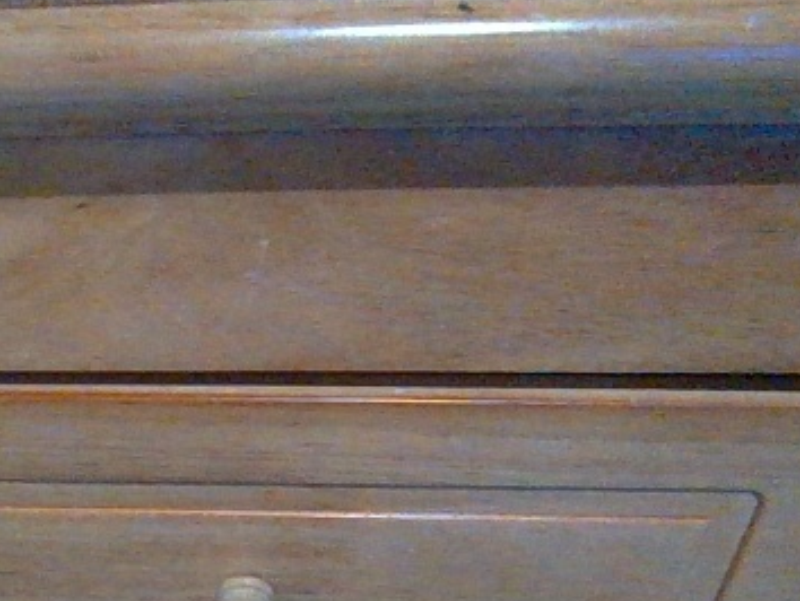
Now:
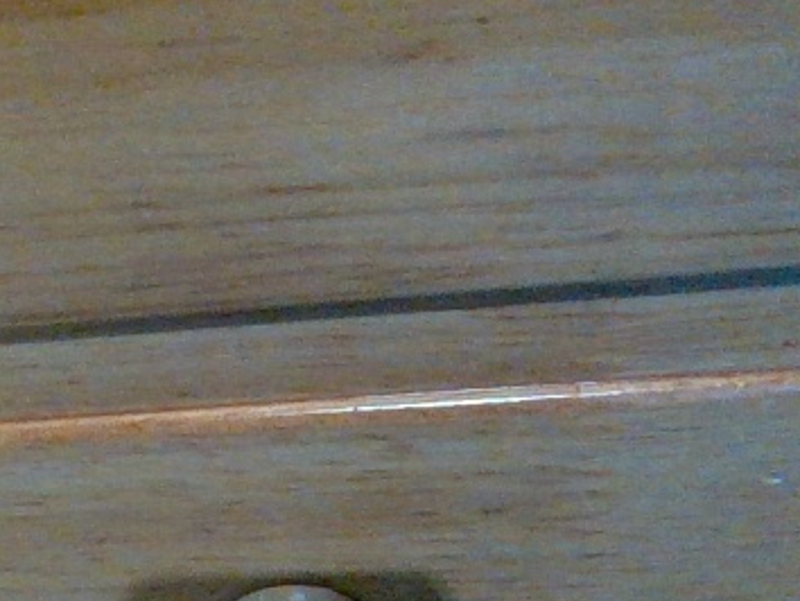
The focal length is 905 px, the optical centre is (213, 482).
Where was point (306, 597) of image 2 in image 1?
[251, 581]
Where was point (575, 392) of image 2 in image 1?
[344, 516]
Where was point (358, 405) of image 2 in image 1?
[275, 513]
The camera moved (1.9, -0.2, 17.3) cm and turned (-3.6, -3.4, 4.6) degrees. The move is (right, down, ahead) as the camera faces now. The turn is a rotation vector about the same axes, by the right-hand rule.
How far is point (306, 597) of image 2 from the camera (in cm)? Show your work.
In image 1: (251, 581)
Lens distortion: small
With the camera's turn undone = (251, 581) rotated by (3.6, 3.4, -4.6) degrees = (310, 519)
Parallax in y = 519 - 597 = -78 px
Pixels from centre = 519 - 482 = 37 px
Depth = (focal length · move down - pixels from centre · move ahead) / parallax = (905 · (-0.2) - 37 · 17.3) / (-78) = (-181 - 640.1) / (-78) = -821.1 / (-78) = 10.5 cm
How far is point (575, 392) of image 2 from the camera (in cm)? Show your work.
In image 1: (344, 516)
Lens distortion: small
With the camera's turn undone = (344, 516) rotated by (3.6, 3.4, -4.6) degrees = (399, 446)
Parallax in x = 399 - 575 = -176 px
Pixels from centre = 399 - 213 = 186 px
Depth = (focal length · move right - pixels from centre · move ahead) / parallax = (905 · 1.9 - 186 · 17.3) / (-176) = (1719.5 - 3217.8) / (-176) = -1498.3 / (-176) = 8.5 cm
